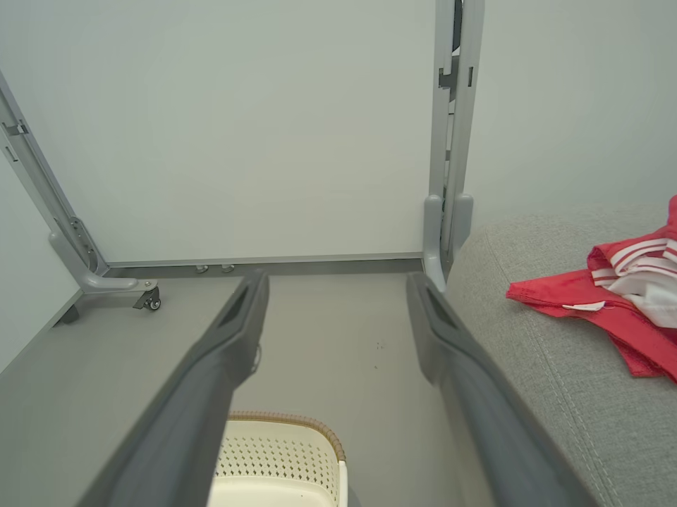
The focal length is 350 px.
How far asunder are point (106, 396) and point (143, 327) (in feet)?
0.659

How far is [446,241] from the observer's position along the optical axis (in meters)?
0.858

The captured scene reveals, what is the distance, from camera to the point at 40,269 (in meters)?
0.776

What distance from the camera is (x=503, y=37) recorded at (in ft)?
2.062

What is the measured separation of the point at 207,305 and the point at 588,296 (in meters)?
0.840

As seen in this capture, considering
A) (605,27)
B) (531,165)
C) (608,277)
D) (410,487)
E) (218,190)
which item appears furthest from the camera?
(218,190)

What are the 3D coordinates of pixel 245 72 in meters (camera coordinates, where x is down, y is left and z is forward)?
(-0.370, 0.191, 0.693)

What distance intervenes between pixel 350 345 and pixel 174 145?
0.613 m

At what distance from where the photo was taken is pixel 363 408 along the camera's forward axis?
25.09 inches

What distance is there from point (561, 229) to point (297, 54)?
0.559 metres

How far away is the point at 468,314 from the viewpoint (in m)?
0.444

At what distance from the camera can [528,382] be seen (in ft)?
1.027

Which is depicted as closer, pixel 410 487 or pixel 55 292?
pixel 410 487

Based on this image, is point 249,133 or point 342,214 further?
point 342,214

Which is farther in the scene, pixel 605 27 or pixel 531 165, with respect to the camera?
pixel 531 165

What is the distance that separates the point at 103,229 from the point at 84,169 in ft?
0.593

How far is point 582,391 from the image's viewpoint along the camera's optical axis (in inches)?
10.86

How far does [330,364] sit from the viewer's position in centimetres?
72.4

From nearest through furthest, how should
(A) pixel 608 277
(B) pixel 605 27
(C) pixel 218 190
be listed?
1. (A) pixel 608 277
2. (B) pixel 605 27
3. (C) pixel 218 190

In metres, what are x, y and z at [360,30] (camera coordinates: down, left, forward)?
(-0.418, -0.041, 0.640)

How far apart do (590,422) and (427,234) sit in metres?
0.618

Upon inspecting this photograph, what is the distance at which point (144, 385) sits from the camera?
726 mm

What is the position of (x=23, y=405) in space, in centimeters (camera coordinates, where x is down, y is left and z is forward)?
(33.8, 69.8, 71.1)
